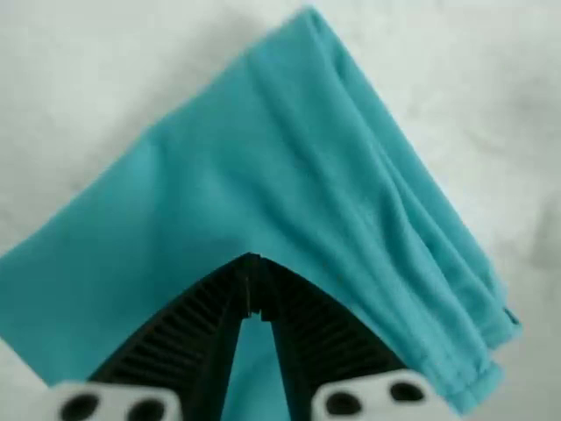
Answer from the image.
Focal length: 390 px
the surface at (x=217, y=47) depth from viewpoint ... 13 centimeters
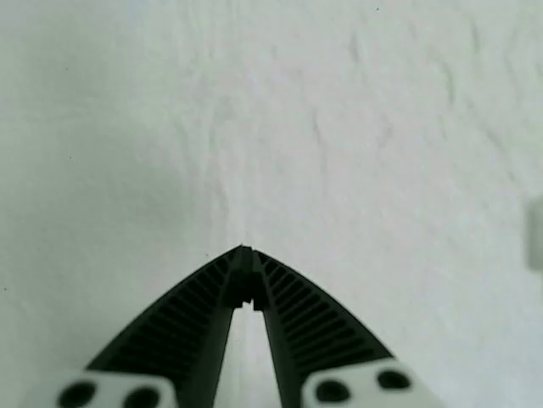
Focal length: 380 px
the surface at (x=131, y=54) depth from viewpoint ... 21 centimeters
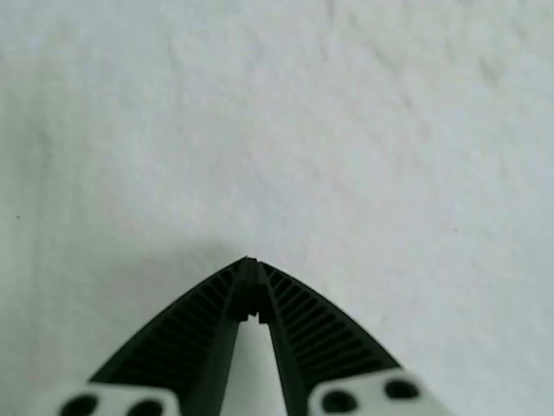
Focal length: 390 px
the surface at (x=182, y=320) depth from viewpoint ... 10 centimeters
